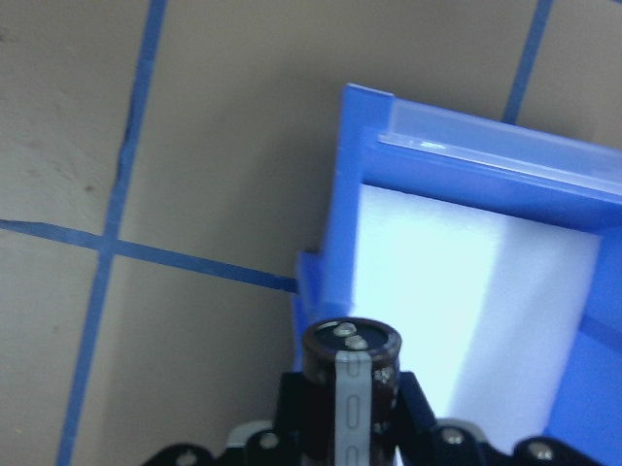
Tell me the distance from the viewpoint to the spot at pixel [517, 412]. 32.0 centimeters
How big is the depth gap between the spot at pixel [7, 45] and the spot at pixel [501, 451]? 16.1 centimeters
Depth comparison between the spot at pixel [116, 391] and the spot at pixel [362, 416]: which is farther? the spot at pixel [116, 391]
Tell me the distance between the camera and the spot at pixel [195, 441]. 31.9 centimeters
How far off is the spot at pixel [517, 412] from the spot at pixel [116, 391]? 28.2 centimeters
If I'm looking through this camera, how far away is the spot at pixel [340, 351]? 12.6 centimeters
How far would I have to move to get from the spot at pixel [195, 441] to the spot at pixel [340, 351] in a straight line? 24.4 centimeters
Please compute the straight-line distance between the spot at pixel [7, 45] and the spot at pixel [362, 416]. 29.3 centimeters
